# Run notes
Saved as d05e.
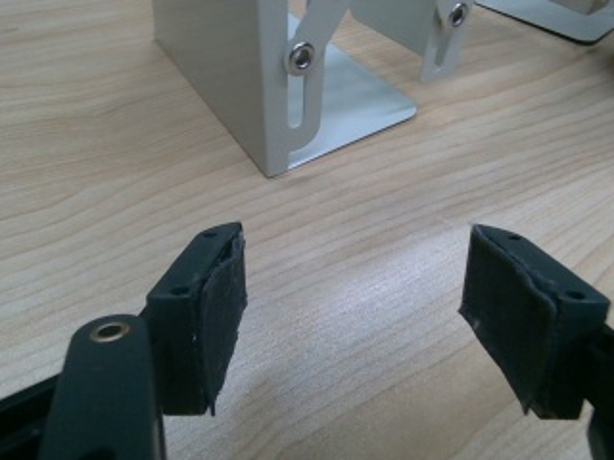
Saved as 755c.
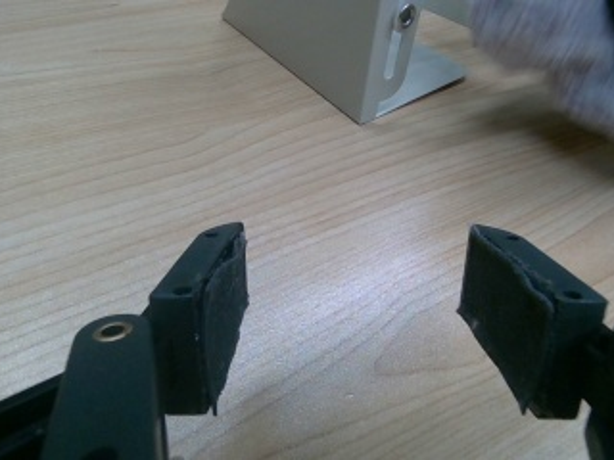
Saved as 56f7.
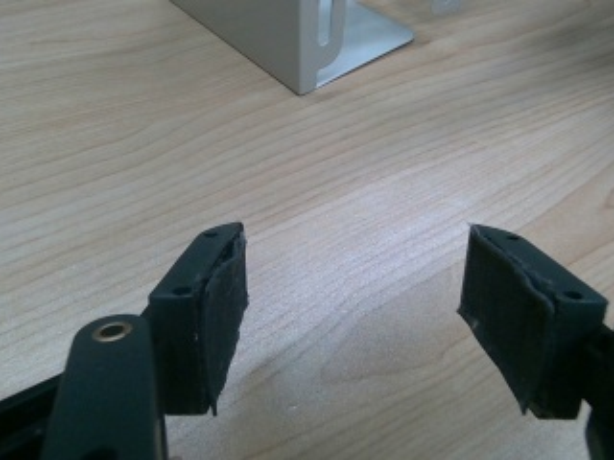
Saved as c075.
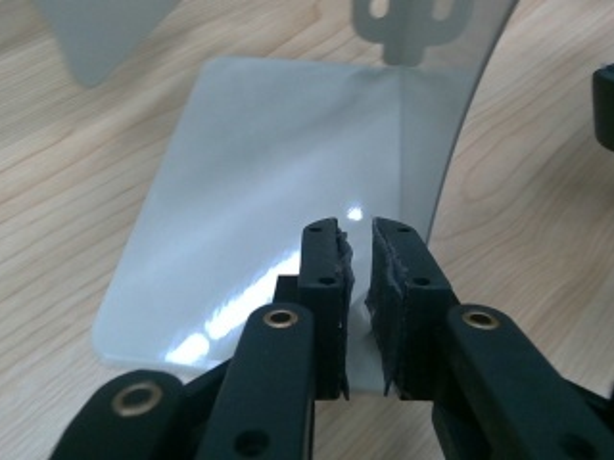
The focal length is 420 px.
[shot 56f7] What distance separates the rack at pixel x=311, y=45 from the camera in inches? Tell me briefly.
Looks like 7.1 inches.
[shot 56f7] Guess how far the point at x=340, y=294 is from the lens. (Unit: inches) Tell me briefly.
5.1 inches.
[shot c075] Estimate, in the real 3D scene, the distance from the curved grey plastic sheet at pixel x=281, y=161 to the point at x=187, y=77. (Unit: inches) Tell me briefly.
approx 2.8 inches
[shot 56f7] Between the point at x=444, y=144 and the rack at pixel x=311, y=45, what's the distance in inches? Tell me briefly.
Estimated: 2.8 inches.
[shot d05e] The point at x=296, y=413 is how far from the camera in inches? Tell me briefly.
Its depth is about 4.5 inches.
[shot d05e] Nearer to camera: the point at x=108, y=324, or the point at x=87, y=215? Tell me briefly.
The point at x=108, y=324 is closer.
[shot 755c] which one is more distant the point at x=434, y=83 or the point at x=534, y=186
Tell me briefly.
The point at x=434, y=83 is further.
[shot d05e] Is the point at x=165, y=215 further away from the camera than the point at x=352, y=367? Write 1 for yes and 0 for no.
1
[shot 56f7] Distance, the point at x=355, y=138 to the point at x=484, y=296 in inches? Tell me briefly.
It's about 4.1 inches.
